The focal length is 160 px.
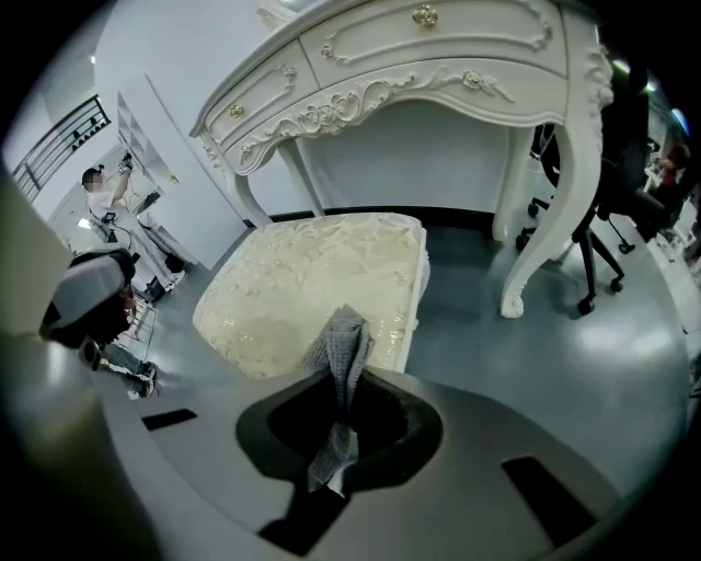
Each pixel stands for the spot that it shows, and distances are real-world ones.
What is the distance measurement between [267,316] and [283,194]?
3.636 feet

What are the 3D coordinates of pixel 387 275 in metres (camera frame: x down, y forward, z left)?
(-0.006, 0.150, -0.036)

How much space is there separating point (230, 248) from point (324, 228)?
1610mm

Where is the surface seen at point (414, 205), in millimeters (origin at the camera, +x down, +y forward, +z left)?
(-378, 736, -324)

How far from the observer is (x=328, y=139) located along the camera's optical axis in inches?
24.20

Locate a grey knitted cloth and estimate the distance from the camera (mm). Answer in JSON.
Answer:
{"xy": [338, 357], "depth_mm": 94}

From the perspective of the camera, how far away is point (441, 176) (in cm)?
56.9

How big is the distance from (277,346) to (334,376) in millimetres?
79

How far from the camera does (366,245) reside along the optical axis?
0.577 feet

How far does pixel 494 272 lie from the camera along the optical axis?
1.733ft

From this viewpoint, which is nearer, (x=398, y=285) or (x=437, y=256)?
(x=398, y=285)

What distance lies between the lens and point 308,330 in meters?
0.14

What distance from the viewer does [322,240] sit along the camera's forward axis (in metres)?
0.21

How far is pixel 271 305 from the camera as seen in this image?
170 mm

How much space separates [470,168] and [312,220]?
680mm

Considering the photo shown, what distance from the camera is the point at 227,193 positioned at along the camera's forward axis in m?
1.18

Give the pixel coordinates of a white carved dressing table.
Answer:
(438, 67)

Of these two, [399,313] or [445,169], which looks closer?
[399,313]
